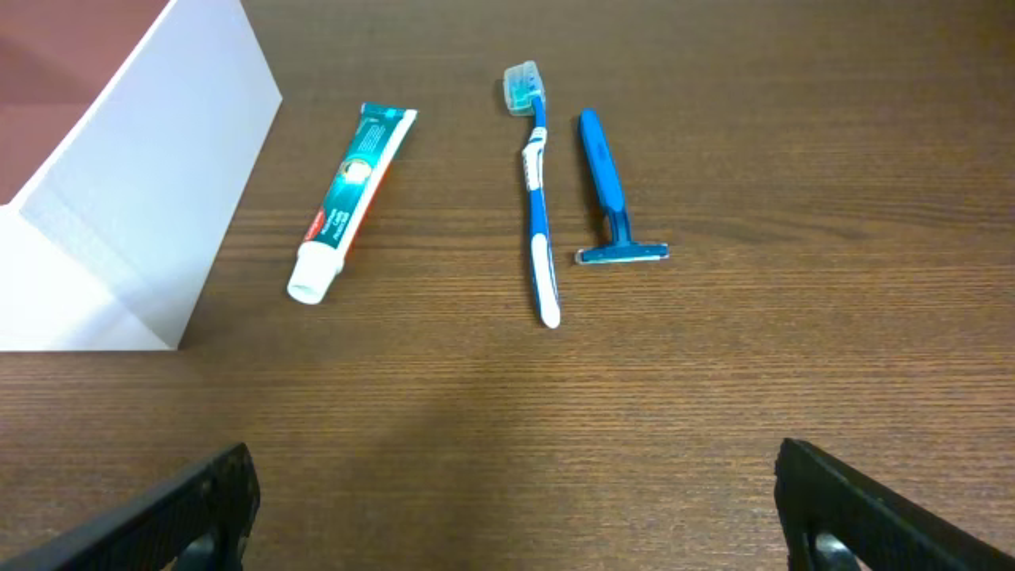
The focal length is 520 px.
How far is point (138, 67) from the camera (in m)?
0.209
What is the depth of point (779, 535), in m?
0.182
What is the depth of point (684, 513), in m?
0.188
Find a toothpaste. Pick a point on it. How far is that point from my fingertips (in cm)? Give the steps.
Where the fingertips would meet: pixel (501, 472), depth ≈ 9.5 cm
Toothpaste: pixel (386, 121), depth ≈ 30.9 cm
Forward = object depth − fingertip depth = 30.9 − 9.5 = 21.4 cm
Right of the fingertips ≈ -7.0 cm
Down from the fingertips ≈ -13.3 cm
Straight-line distance = √(forward² + right² + down²) = √(21.4² + (-7.0)² + (-13.3)²) = 26.2 cm
